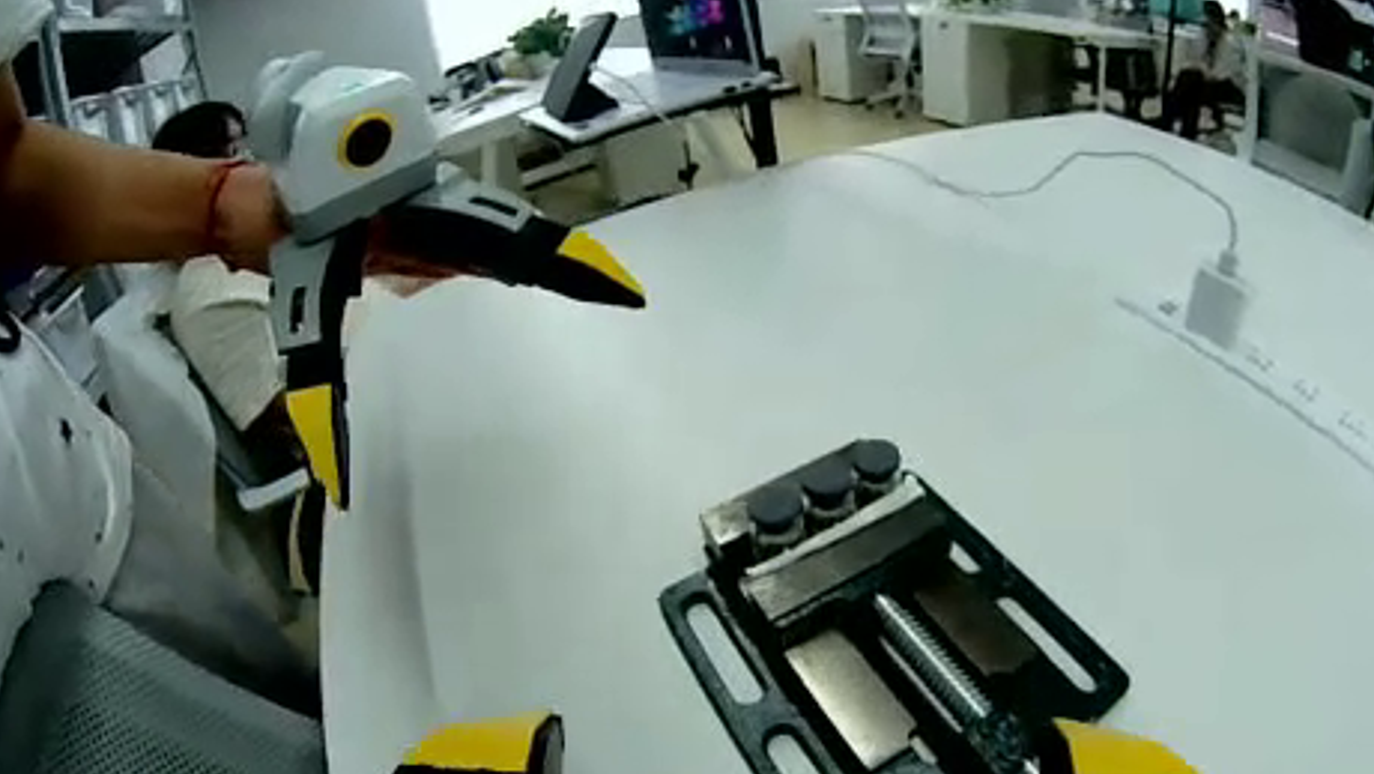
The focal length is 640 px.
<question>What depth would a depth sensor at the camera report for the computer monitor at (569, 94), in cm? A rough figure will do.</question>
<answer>68 cm</answer>
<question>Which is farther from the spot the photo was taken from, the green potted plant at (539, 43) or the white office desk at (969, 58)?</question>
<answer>The white office desk</answer>
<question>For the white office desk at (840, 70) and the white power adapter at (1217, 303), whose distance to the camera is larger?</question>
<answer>The white office desk</answer>
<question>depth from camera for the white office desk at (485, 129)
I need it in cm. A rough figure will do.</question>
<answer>164 cm</answer>
